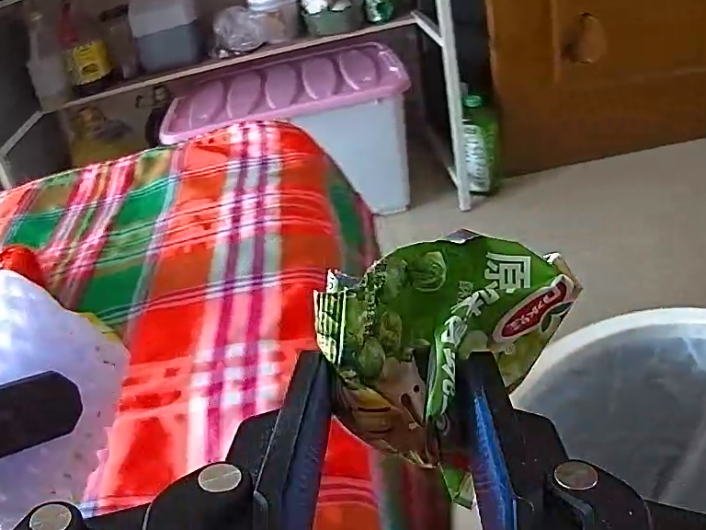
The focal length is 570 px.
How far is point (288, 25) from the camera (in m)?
1.260
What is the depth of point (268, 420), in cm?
9.5
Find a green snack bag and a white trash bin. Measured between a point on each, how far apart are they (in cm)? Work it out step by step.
Green snack bag: pixel (396, 327), depth ≈ 11.3 cm
White trash bin: pixel (703, 406), depth ≈ 31.1 cm
Difference across the image ≈ 22.1 cm
Depth difference = 31.1 − 11.3 = 19.8 cm
Distance = √(difference across the image² + depth difference²) = √(22.1² + 19.8²) = 29.7 cm
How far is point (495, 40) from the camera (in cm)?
118.5
